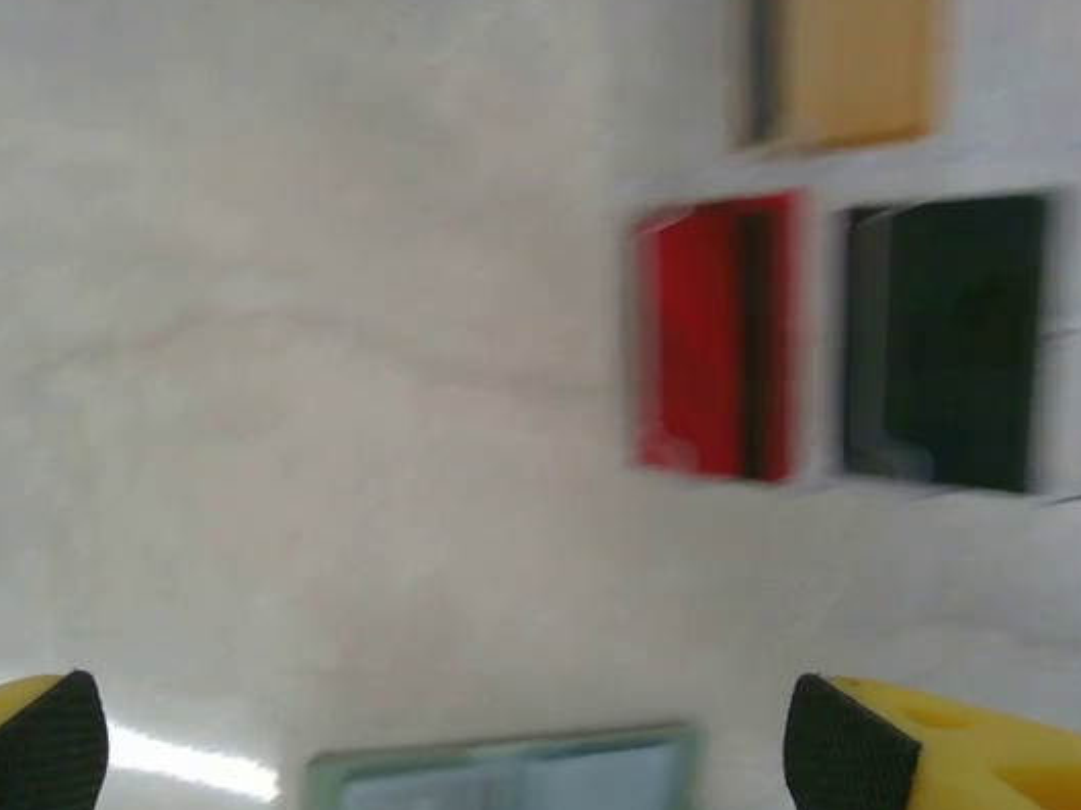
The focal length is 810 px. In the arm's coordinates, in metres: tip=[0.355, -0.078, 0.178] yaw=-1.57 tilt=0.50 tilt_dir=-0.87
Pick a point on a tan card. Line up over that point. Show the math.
Tan card: pixel (850, 33)
Where the gripper would land: (234, 464)
Gap right in the image ≈ 0.164 m
Gap up in the image ≈ 0.123 m
Image right, in the arm's axes = (cos(yaw), sin(yaw)) = (cos(-1.57), sin(-1.57)) = (0.001, -1.000)
Image up, in the arm's axes = (-sin(yaw), cos(yaw)) = (1.000, 0.001)
Move = gap right × image right + gap up × image up = 0.164 × (0.001, -1.000) + 0.123 × (1.000, 0.001) = (0.123, -0.164) m
Target = tip + move = (0.355, -0.078) + (0.123, -0.164) = (0.478, -0.242) m
Distance to move = √(0.123² + (-0.164)²) = 0.205 m
Lined up before moving (within 0.02 m)? 0.205 ≥ 0.02, so no
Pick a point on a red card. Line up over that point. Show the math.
Red card: pixel (715, 340)
Where the gripper would land: (234, 464)
Gap right in the image ≈ 0.149 m
Gap up in the image ≈ 0.035 m
Image right, in the arm's axes = (cos(yaw), sin(yaw)) = (cos(-1.57), sin(-1.57)) = (0.001, -1.000)
Image up, in the arm's axes = (-sin(yaw), cos(yaw)) = (1.000, 0.001)
Move = gap right × image right + gap up × image up = 0.149 × (0.001, -1.000) + 0.035 × (1.000, 0.001) = (0.035, -0.149) m
Target = tip + move = (0.355, -0.078) + (0.035, -0.149) = (0.390, -0.227) m
Distance to move = √(0.035² + (-0.149)²) = 0.153 m
Lined up before moving (within 0.02 m)? 0.153 ≥ 0.02, so no
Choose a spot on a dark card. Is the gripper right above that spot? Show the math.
Dark card: pixel (942, 340)
Where the gripper would land: (234, 464)
Gap right in the image ≈ 0.189 m
Gap up in the image ≈ 0.036 m
Image right, in the arm's axes = (cos(yaw), sin(yaw)) = (cos(-1.57), sin(-1.57)) = (0.001, -1.000)
Image up, in the arm's axes = (-sin(yaw), cos(yaw)) = (1.000, 0.001)
Move = gap right × image right + gap up × image up = 0.189 × (0.001, -1.000) + 0.036 × (1.000, 0.001) = (0.036, -0.189) m
Target = tip + move = (0.355, -0.078) + (0.036, -0.189) = (0.391, -0.267) m
Distance to move = √(0.036² + (-0.189)²) = 0.192 m
Lined up (within 0.02 m)? 0.192 ≥ 0.02, so no
